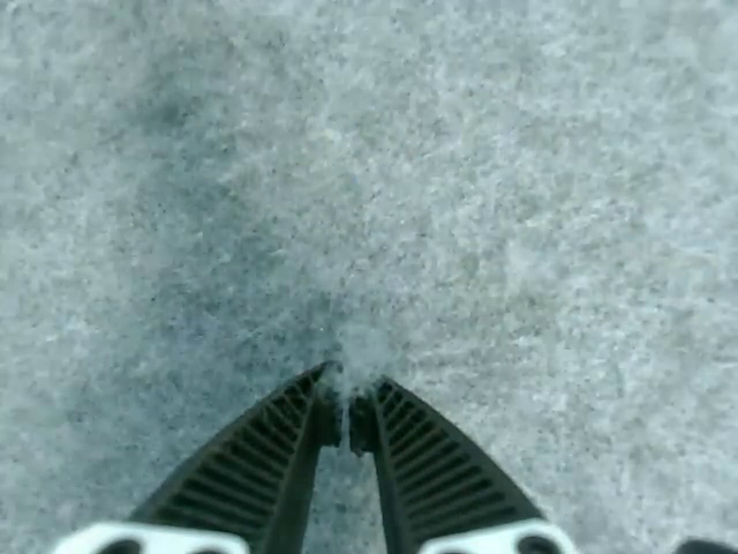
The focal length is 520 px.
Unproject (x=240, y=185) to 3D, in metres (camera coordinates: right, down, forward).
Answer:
(-0.041, -0.026, 0.150)

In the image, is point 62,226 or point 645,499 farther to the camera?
point 62,226

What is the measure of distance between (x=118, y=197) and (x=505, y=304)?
0.117 meters

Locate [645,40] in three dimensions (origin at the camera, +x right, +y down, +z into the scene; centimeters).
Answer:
(6.9, -6.2, 13.8)

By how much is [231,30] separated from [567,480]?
15.6cm

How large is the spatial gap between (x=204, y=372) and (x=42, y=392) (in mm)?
50

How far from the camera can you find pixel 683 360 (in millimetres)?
127

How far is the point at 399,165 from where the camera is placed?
0.144m

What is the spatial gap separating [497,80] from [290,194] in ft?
0.215

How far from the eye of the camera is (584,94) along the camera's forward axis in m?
0.139

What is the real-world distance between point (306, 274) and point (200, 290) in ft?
0.103

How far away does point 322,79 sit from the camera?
150 mm

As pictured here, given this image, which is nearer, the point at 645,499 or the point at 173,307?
the point at 645,499

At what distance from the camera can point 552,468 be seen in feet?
0.421

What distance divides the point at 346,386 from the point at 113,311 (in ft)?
0.237

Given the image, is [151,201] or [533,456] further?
[151,201]

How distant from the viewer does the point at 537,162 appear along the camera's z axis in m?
0.139

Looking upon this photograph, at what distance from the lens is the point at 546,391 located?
0.430 ft

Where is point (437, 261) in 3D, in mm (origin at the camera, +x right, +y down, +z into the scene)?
(15, -4, 139)

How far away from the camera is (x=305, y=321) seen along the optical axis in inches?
5.62

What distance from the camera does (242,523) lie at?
0.080m
